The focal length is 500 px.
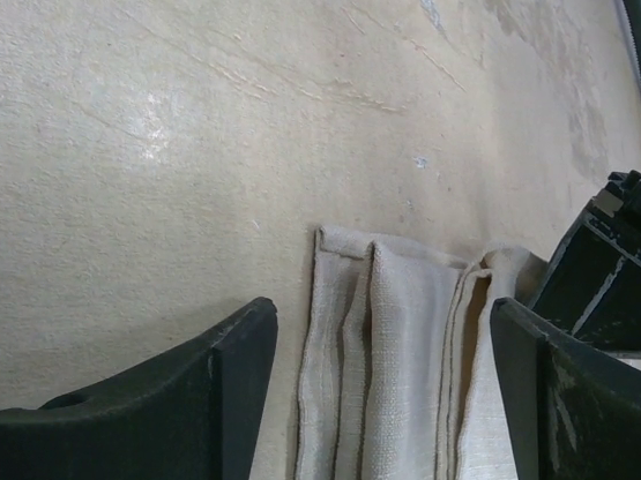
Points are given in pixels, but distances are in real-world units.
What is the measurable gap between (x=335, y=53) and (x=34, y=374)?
0.148 m

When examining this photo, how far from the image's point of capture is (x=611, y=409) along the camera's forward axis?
0.215 ft

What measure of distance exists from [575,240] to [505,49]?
0.161 m

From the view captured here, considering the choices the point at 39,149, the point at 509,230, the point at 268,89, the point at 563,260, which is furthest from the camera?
the point at 509,230

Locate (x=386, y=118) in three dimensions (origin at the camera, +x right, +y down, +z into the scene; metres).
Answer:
(0.028, -0.051, 0.211)

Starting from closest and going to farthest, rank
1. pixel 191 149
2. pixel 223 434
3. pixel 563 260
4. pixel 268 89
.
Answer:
pixel 223 434
pixel 191 149
pixel 268 89
pixel 563 260

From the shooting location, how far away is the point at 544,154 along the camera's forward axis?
0.309m

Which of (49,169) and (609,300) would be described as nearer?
(49,169)

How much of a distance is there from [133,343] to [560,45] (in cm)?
36.5

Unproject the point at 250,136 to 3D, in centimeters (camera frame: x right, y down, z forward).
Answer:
(-2.2, -3.3, 16.5)

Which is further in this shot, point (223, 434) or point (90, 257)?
point (90, 257)

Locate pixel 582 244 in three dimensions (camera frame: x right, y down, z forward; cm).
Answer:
(10.3, 0.1, 18.6)

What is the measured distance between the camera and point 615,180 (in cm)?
16.6

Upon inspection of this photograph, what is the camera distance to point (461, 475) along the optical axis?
0.593 ft

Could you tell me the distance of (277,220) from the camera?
16.7 cm

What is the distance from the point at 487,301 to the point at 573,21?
313 millimetres

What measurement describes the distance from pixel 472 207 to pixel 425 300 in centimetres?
7.8

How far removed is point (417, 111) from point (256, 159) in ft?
0.309

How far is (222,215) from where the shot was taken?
154 mm

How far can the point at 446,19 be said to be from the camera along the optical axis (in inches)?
10.16

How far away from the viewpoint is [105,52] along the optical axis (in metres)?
0.142

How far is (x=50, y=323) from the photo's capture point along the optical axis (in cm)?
12.1
